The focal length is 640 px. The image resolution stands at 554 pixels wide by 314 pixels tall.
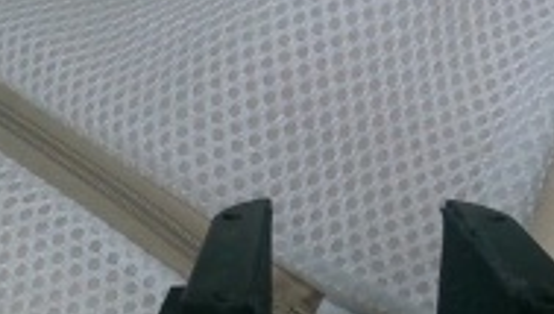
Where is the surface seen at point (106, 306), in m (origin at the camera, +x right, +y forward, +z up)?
(-0.035, 0.131, -0.031)

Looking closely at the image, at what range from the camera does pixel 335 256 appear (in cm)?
12.7

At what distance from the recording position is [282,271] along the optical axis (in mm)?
128

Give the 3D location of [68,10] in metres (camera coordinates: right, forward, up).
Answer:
(-0.057, 0.182, 0.040)

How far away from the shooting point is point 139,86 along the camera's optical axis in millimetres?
165

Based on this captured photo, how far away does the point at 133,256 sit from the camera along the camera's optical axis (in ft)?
0.46

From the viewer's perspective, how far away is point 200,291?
7.2 centimetres

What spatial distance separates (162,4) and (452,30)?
0.08 m

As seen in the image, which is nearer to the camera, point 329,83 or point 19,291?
point 19,291

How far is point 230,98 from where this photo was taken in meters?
0.16

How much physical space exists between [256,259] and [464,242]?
0.091 ft

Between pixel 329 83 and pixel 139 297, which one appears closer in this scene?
pixel 139 297

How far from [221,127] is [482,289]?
9.2 cm

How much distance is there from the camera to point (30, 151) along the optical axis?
0.537ft

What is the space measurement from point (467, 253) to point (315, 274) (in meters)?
0.05

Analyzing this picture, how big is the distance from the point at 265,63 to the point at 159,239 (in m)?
0.05

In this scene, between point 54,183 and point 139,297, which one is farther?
point 54,183

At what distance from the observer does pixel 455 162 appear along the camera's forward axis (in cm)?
14.0

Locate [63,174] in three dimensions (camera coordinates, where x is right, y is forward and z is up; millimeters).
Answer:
(-53, 160, -5)

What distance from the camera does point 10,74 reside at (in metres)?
0.17
